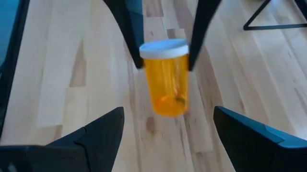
Q1. What's the left-right and up-down distance between where the gripper is pointing and the orange medicine bottle at (165, 83)?
A1. 0.3 centimeters left / 1.0 centimeters up

Q2. Distance from the jaw tips to the orange medicine bottle at (165, 83) along the approach axis?
A2. 3.1 centimeters

